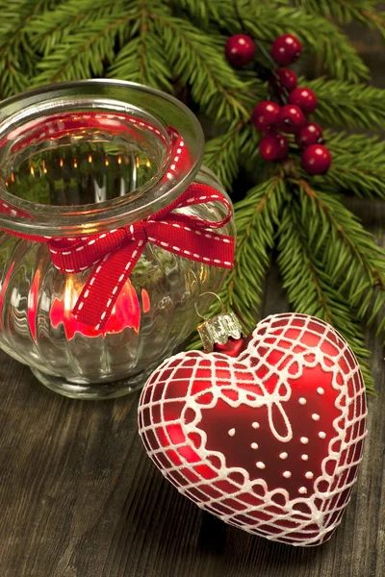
Input: Say whether the fir branch at (316, 286) is located less than 90 cm from the camera that shot this. Reply YES or NO.
Output: YES
Input: Quick one: depth of the ribbon knot at (132, 245) (centimeters)?
Output: Estimated at 48.2 cm.
Input: For this image, determine the depth of the candle inside jar at (115, 321). I need it in centimeters.
Output: Approximately 50.1 cm.
Input: distance camera the ornament hanging loop at (218, 326)
I need it in centimeters.
Output: Close to 48.1 cm.
Input: depth from camera for the spot at pixel (301, 394)
I need it in centimeters.
Output: Around 45.9 cm.
